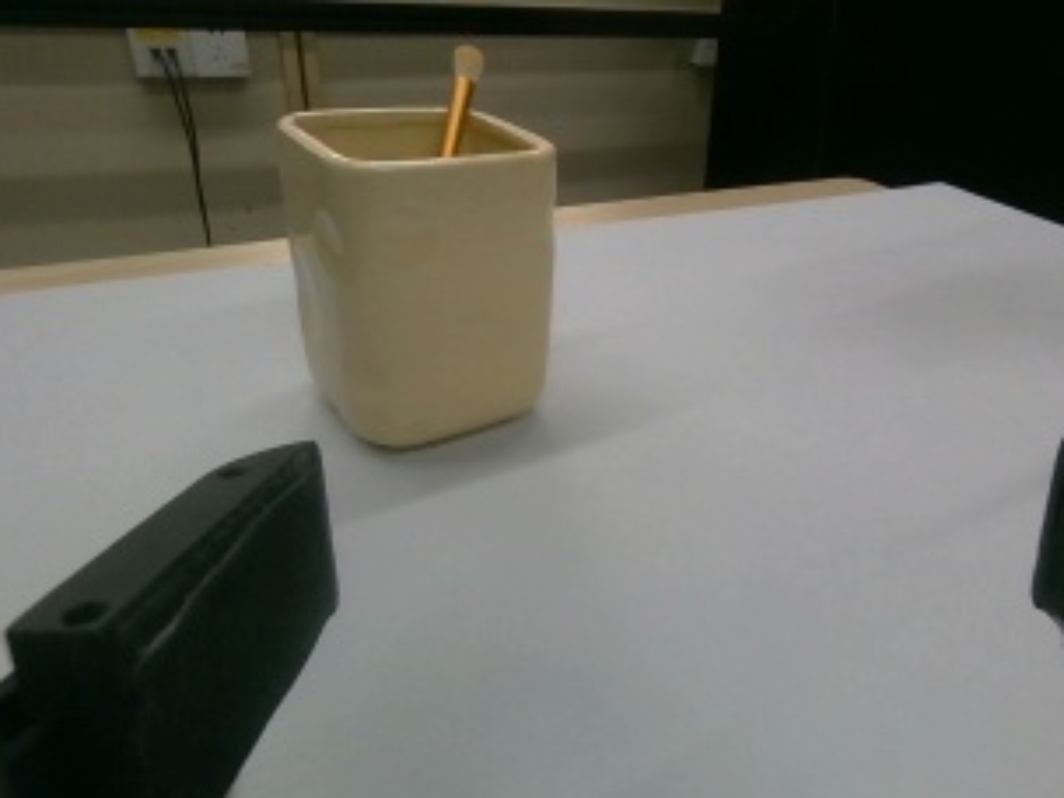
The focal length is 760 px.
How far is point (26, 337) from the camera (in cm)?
34.6
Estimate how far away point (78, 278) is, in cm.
44.8
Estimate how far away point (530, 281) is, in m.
0.282
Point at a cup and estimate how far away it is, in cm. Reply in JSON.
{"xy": [418, 267], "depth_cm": 25.1}
